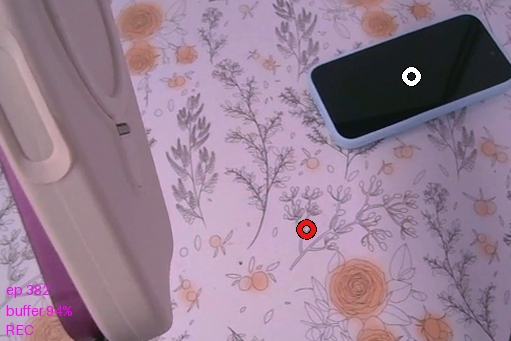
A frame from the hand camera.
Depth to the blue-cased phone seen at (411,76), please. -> about 34.2 cm
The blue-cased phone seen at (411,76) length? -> about 15.1 cm
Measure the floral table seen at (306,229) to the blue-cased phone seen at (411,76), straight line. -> about 14.2 cm
